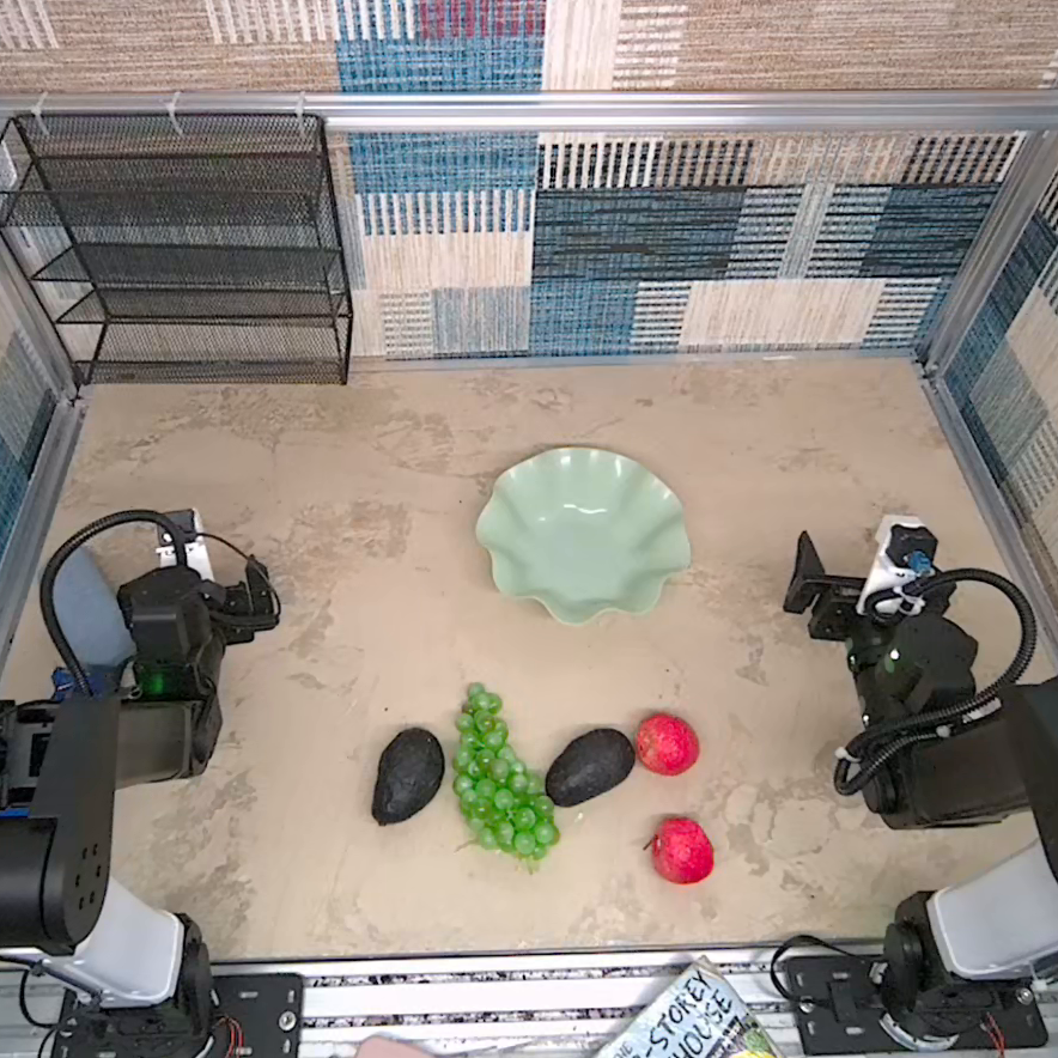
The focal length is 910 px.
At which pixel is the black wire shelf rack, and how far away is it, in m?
(163, 248), 1.125 m
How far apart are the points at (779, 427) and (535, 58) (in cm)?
55.1
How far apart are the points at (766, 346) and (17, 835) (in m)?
1.09
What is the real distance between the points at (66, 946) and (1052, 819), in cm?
52.7
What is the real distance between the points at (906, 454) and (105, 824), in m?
1.01
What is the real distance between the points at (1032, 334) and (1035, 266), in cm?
8.0
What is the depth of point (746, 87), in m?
0.98
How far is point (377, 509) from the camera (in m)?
1.09
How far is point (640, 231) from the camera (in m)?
1.12
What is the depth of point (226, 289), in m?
1.17
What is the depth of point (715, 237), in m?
1.14
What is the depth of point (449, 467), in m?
1.12
